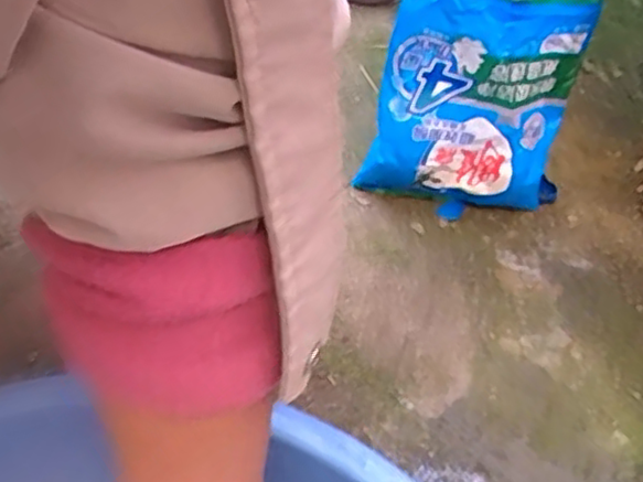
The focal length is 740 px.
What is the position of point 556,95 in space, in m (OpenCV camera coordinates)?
(0.176, -0.110, 0.563)

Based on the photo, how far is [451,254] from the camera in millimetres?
598

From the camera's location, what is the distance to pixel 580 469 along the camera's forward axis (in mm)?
494

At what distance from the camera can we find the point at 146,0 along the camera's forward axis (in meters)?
0.169

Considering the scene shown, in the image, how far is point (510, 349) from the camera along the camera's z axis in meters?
0.550

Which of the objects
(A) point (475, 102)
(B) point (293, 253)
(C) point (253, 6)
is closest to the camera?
(C) point (253, 6)

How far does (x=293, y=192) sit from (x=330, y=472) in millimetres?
172

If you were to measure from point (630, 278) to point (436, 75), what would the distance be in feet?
0.729

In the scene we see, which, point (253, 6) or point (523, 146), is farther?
point (523, 146)

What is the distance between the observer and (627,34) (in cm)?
77.8

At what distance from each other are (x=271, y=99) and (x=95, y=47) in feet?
0.148

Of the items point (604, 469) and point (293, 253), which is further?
point (604, 469)

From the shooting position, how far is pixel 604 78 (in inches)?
29.24

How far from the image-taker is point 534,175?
604 millimetres

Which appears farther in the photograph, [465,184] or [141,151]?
[465,184]

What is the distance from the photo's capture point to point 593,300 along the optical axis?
0.579m

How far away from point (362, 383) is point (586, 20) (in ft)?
0.947

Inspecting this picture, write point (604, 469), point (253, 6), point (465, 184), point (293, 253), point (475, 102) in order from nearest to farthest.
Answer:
point (253, 6), point (293, 253), point (604, 469), point (475, 102), point (465, 184)

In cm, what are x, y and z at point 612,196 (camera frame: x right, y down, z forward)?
(24.9, -3.8, 65.0)

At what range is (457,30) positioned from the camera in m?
0.512

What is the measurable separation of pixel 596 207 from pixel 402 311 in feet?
0.682

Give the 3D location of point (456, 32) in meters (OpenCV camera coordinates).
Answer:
(0.093, -0.145, 0.513)

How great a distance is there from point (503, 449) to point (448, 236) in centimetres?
18.0
